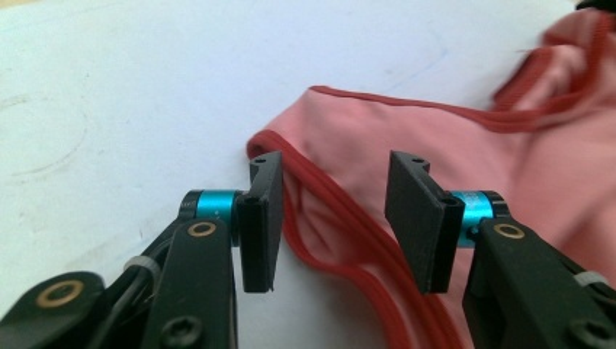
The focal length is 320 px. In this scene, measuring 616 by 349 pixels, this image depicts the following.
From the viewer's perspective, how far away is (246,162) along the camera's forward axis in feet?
0.541

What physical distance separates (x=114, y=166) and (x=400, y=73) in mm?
193

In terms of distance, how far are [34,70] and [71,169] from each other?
8.1 cm

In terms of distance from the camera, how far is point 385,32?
258 mm

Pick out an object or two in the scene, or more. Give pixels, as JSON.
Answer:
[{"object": "pink garment", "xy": [464, 167]}]

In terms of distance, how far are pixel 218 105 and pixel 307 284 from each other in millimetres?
114

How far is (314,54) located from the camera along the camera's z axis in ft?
0.743

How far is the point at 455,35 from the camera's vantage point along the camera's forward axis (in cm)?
27.4

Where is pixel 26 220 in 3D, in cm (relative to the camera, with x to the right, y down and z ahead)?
(-11.9, 2.0, 13.3)

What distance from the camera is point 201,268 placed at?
6.0 cm

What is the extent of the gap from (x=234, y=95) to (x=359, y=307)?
5.42 inches

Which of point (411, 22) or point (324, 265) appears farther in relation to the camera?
point (411, 22)

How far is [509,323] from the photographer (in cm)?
5.7

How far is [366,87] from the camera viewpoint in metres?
0.213

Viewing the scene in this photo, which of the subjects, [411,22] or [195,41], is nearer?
[195,41]

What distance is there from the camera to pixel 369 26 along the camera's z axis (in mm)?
260

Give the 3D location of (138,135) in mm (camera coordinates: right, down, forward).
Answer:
(-88, -20, 165)

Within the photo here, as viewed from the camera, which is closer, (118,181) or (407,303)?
(407,303)
